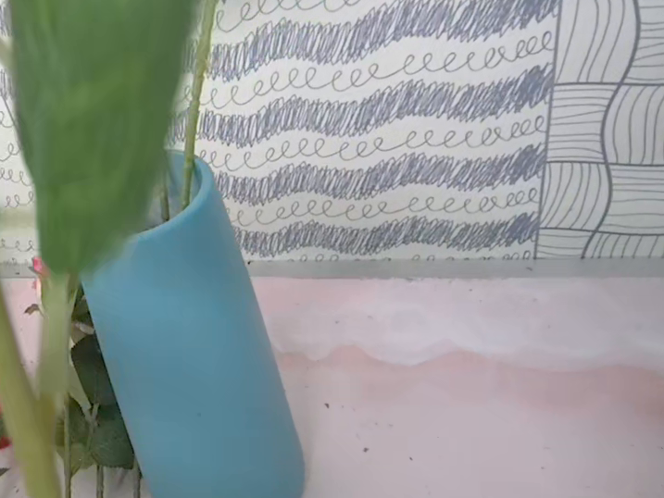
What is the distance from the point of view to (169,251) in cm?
25.4

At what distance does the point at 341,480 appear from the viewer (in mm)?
411

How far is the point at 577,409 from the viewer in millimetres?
444

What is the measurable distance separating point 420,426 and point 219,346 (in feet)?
0.618

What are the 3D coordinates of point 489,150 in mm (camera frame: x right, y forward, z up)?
(101, 506, 66)

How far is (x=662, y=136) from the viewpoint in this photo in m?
0.496

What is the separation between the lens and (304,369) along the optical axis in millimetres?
475

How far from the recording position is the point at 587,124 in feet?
1.612

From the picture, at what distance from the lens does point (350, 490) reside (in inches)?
15.94

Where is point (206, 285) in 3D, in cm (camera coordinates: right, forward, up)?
(-5.5, 27.5, -1.5)

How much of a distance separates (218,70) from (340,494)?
0.945 ft

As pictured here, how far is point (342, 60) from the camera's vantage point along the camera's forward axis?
465mm

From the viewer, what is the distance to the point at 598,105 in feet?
1.583

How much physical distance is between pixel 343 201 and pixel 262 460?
24.6 cm

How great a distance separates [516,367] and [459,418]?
55 millimetres

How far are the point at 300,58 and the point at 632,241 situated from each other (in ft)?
0.880

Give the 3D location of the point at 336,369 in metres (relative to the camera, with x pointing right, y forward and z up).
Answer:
(-0.002, 0.474, -0.080)

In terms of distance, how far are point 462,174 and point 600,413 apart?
6.74 inches
